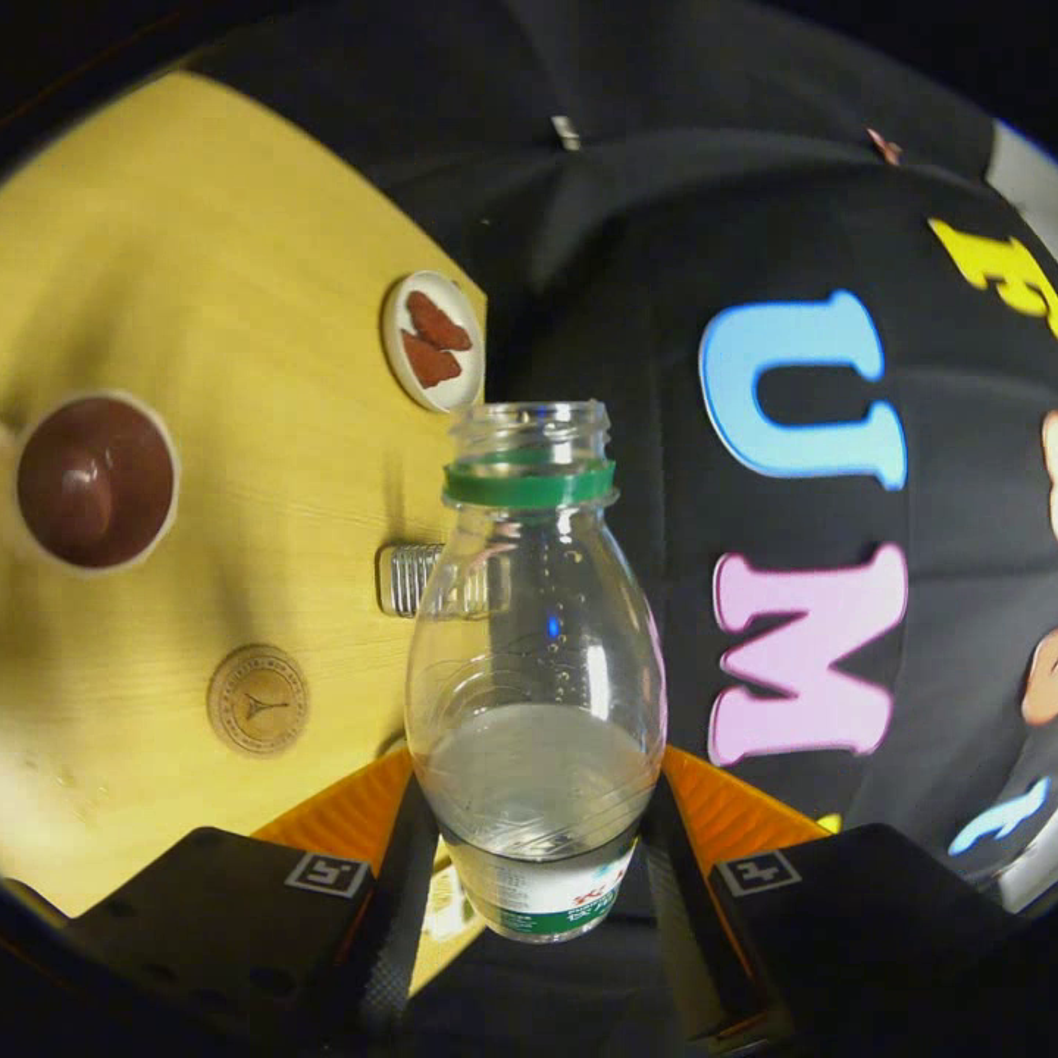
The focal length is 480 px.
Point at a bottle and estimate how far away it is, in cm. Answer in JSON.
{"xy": [535, 656], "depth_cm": 9.2}
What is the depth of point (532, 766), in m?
0.093
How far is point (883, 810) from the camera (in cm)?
54.1
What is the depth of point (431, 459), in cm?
57.4
